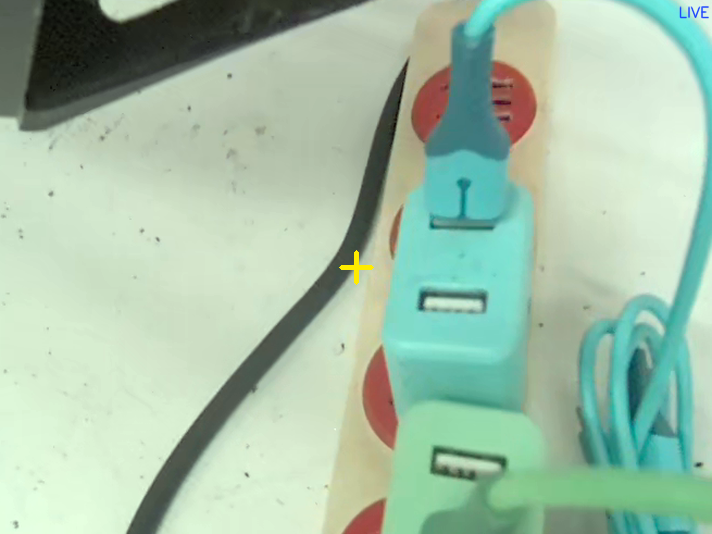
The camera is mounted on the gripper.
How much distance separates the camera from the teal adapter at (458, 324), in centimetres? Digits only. 12.8
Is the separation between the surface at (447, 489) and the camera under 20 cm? Yes
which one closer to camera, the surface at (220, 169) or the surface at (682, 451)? surface at (682, 451)
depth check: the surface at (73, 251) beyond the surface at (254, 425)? Yes
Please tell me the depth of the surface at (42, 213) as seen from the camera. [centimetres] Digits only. 28.3
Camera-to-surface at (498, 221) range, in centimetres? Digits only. 13.5
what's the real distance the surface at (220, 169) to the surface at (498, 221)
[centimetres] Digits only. 16.8
